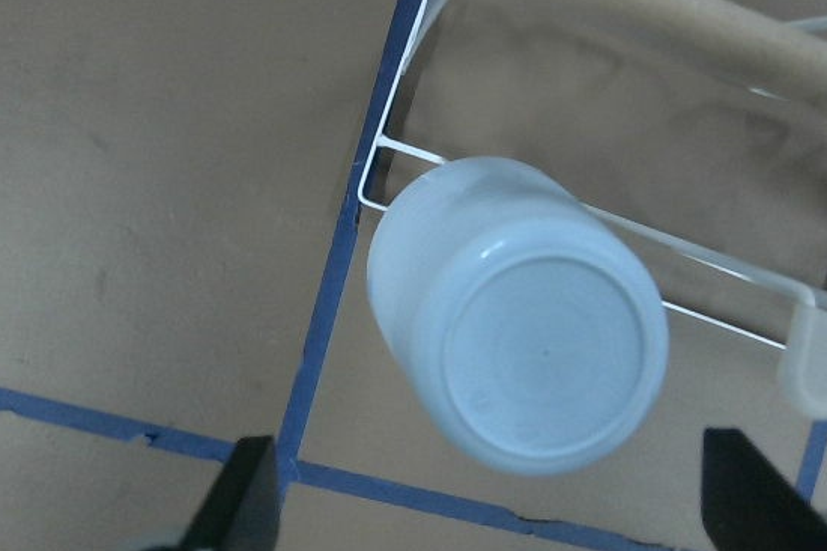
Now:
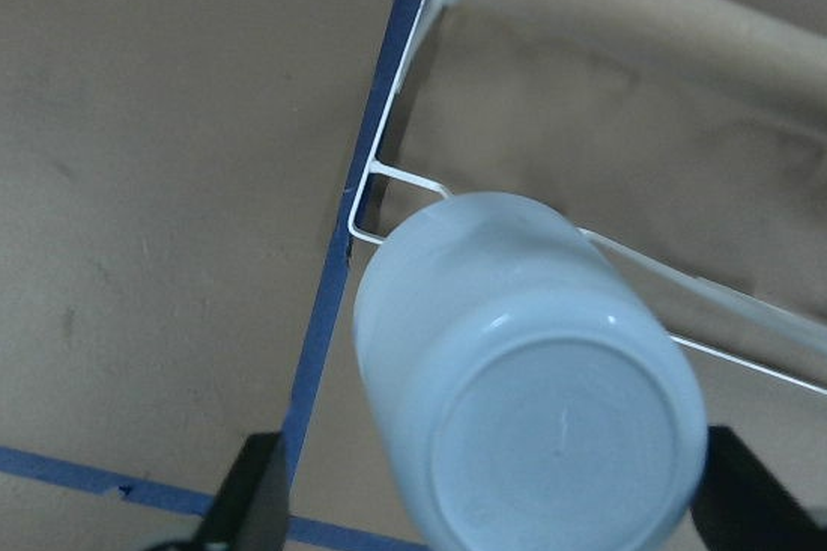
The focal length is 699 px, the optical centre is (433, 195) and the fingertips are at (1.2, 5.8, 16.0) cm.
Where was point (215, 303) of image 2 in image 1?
[235, 265]
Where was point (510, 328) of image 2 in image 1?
[507, 250]
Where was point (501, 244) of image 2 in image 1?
[498, 191]
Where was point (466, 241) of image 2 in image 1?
[472, 188]
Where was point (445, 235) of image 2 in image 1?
[453, 186]
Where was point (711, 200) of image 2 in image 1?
[686, 175]
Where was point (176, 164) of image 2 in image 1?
[201, 138]
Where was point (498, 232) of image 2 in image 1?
[495, 182]
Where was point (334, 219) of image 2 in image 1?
[344, 189]
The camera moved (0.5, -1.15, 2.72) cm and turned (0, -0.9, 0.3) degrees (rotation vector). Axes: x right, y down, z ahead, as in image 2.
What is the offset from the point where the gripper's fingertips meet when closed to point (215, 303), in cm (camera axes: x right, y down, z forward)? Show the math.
Match in image 1: (235, 265)
Lens distortion: small
With the camera's turn undone = (235, 265) rotated by (0, 0.9, -0.3) degrees = (247, 266)
Shift in y = 266 − 303 = -37 px
Pixels from centre = 266 − 195 = 71 px
Depth = (focal length × move down − pixels from centre × move ahead) ÷ shift = (699 × (-1.15) − 71 × 2.72) ÷ (-37) = (-803.85 − 193.12) ÷ (-37) = -996.97 ÷ (-37) = 26.9 cm
Right of the camera = (x − centre x) × depth ÷ focal length = (215 − 433) × 26.9 ÷ 699 = -8.4 cm
Down from the camera = (y − centre y) × depth ÷ focal length = (303 − 195) × 26.9 ÷ 699 = 4.2 cm
From the fingertips = (right, down, depth) − fingertips = (-8.4, 4.2, 26.9) − (1.2, 5.8, 16.0) = (-9.6, -1.6, 10.9) cm
Between the fingers? no
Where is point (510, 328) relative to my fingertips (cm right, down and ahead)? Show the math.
Match in image 1: (507, 250)
Lens distortion: small
With the camera's turn undone = (507, 250) rotated by (0, 0.9, -0.3) degrees = (518, 250)
Shift in y = 250 − 328 = -78 px
Pixels from centre = 250 − 195 = 55 px
Depth = (focal length × move down − pixels from centre × move ahead) ÷ shift = (699 × (-1.15) − 55 × 2.72) ÷ (-78) = (-803.85 − 149.6) ÷ (-78) = -953.45 ÷ (-78) = 12.2 cm
Right of the camera = (x − centre x) × depth ÷ focal length = (510 − 433) × 12.2 ÷ 699 = 1.3 cm
Down from the camera = (y − centre y) × depth ÷ focal length = (328 − 195) × 12.2 ÷ 699 = 2.3 cm
From the fingertips = (right, down, depth) − fingertips = (1.3, 2.3, 12.2) − (1.2, 5.8, 16.0) = (0.1, -3.5, -3.8) cm
Between the fingers? no
